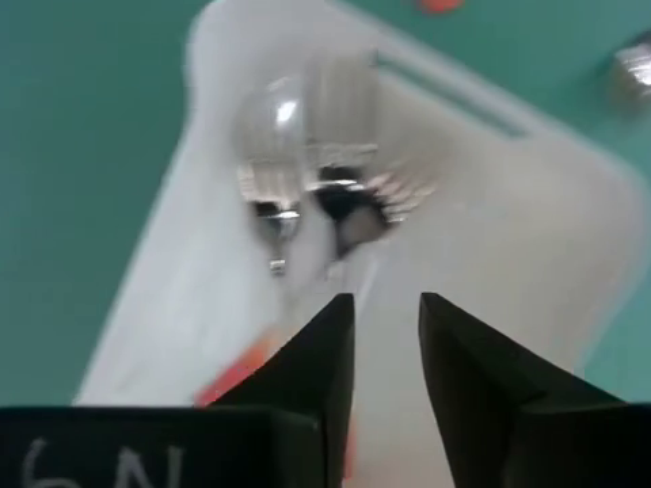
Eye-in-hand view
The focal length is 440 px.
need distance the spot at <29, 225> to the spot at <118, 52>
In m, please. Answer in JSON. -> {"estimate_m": 0.086}
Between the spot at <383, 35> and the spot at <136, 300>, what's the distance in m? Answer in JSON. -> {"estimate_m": 0.162}
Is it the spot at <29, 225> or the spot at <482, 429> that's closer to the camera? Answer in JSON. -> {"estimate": "spot at <482, 429>"}
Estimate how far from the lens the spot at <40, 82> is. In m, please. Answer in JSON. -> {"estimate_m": 0.191}
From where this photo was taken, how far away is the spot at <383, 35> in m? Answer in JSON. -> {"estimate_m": 0.187}
